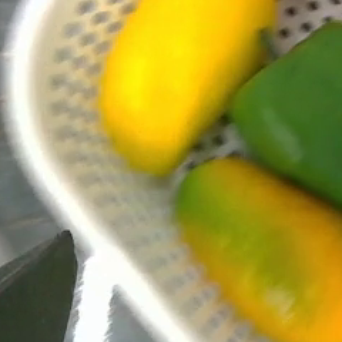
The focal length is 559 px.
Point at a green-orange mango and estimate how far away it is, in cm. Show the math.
Position in the image: (280, 255)
Opposite edges: (239, 317), (317, 199)
Size in pixels = √((317 - 239)² + (317 - 199)²) = 141 px
Real size ≈ 6.2 cm
Distance = focal length · real size / size in pixels = 559 · 6.2 / 141 = 24.6 cm
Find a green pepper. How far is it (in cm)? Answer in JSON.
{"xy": [337, 114], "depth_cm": 23.1}
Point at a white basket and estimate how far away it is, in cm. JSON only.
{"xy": [73, 15], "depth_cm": 24.2}
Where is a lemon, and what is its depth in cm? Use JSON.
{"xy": [187, 43], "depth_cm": 24.9}
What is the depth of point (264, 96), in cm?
23.4
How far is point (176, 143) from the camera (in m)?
0.263
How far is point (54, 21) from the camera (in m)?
0.236
